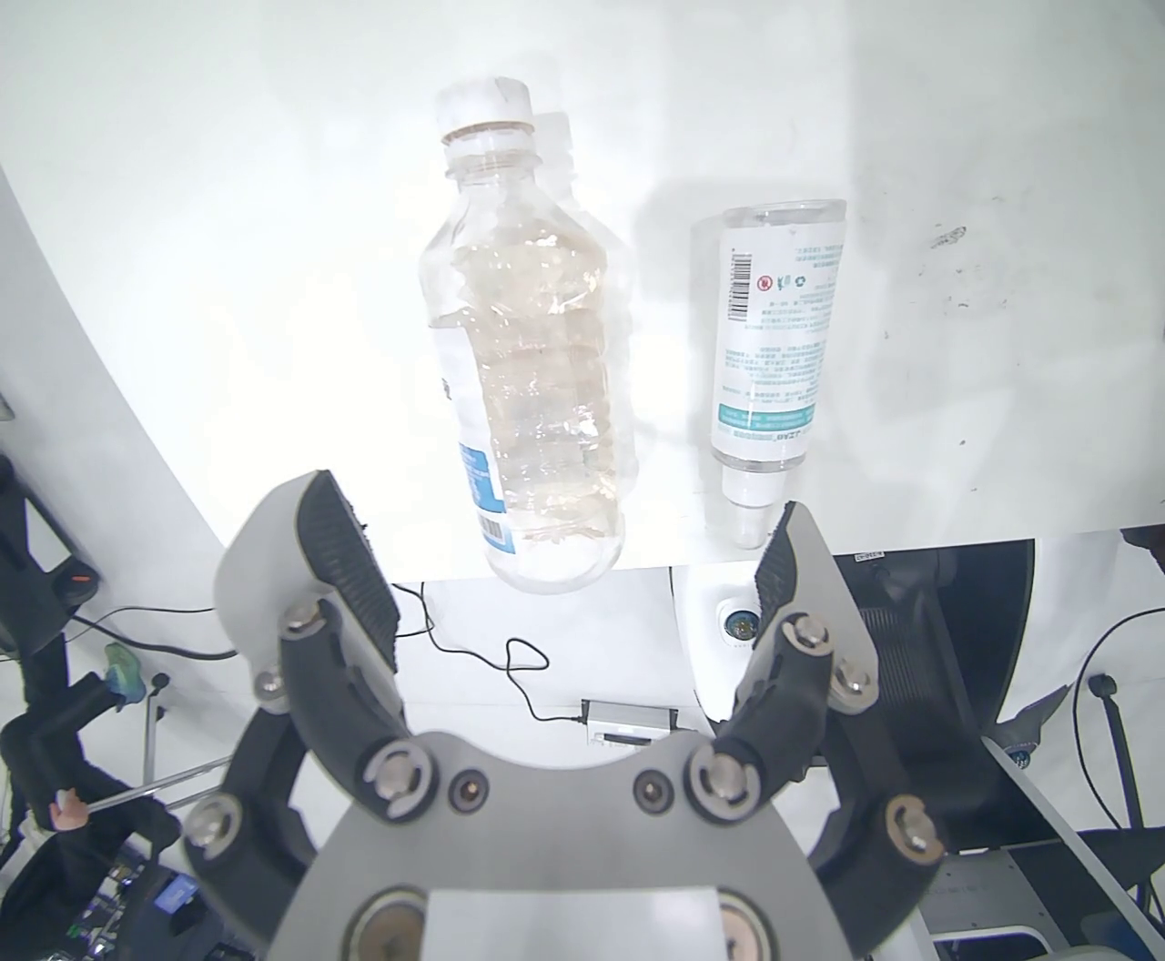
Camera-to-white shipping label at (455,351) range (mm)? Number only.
160
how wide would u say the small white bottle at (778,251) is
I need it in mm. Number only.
37
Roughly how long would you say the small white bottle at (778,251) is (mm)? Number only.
137
